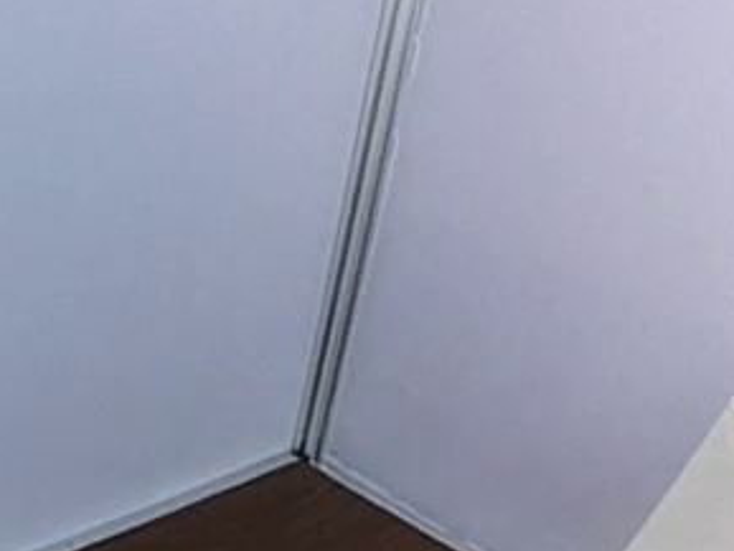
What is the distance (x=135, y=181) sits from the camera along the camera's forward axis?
2.343 feet

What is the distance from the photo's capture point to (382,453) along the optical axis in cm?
101.1

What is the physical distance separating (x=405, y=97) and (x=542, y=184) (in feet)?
0.627

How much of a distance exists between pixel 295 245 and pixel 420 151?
17.3 centimetres

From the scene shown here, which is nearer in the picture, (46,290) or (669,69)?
(46,290)

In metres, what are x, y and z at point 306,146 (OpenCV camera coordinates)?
(-0.062, -0.136, 0.892)

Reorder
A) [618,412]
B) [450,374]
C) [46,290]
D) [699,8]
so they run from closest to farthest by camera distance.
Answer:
[46,290], [699,8], [618,412], [450,374]

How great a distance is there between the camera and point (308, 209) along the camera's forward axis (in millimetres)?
927

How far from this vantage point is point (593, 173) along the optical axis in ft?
2.727

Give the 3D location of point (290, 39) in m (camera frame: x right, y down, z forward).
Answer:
(-0.071, -0.233, 0.822)

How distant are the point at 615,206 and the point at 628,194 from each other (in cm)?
1.8

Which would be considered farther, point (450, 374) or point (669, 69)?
point (450, 374)

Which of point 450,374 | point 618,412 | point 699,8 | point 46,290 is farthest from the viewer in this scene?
point 450,374

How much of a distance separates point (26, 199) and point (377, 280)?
1.526 feet

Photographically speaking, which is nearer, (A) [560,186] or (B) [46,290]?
(B) [46,290]

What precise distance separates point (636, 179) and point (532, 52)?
0.554 feet

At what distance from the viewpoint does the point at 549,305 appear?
2.853 ft

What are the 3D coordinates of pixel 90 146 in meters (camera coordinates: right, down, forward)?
(-0.220, -0.108, 0.661)

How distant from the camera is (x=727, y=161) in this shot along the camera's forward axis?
751mm

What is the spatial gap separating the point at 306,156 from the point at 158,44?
0.245 m

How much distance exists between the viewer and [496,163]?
0.892 m

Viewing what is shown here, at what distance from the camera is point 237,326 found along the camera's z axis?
2.896ft

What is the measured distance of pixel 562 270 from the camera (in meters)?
0.859
